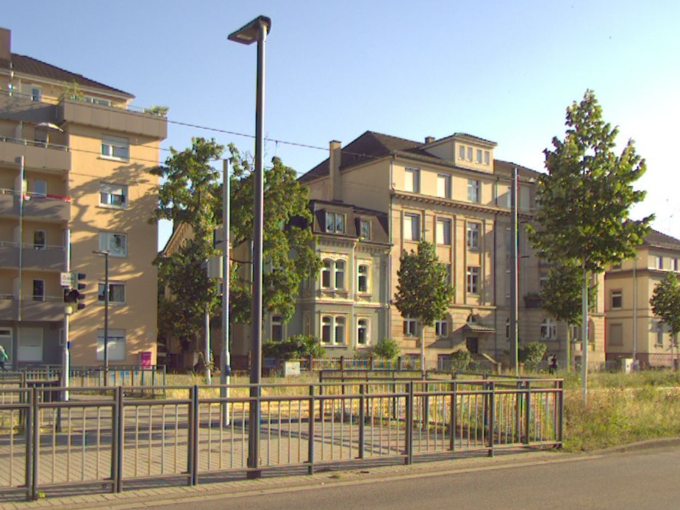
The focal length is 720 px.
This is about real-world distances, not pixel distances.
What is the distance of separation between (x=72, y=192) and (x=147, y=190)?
474cm

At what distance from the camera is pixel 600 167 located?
14415mm

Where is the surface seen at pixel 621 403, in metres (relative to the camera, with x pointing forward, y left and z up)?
(15.09, -5.56, -2.88)

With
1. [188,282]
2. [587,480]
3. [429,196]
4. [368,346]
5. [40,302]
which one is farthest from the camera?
[429,196]

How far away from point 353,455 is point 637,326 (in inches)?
3055

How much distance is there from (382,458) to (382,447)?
21cm

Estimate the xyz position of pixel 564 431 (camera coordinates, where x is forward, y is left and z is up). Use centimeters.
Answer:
(1110, -332, -254)

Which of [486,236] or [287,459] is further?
[486,236]

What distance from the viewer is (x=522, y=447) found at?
999cm

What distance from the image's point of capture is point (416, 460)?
27.9 ft

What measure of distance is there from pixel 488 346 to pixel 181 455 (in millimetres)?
57650

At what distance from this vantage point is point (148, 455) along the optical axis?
26.9 ft

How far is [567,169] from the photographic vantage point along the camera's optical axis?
45.6ft

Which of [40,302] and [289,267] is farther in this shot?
[289,267]

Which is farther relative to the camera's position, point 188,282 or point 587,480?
point 188,282

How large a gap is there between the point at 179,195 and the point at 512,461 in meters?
37.9

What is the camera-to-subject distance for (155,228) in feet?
143

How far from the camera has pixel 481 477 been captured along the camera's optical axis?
795cm

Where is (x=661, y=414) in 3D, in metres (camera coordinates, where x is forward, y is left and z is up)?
(14.09, -5.91, -2.87)

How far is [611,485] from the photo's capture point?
774 cm

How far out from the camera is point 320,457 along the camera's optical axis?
7.73 m

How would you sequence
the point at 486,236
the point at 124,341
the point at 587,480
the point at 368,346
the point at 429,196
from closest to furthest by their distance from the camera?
the point at 587,480, the point at 124,341, the point at 368,346, the point at 429,196, the point at 486,236

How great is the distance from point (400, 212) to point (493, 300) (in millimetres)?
12481
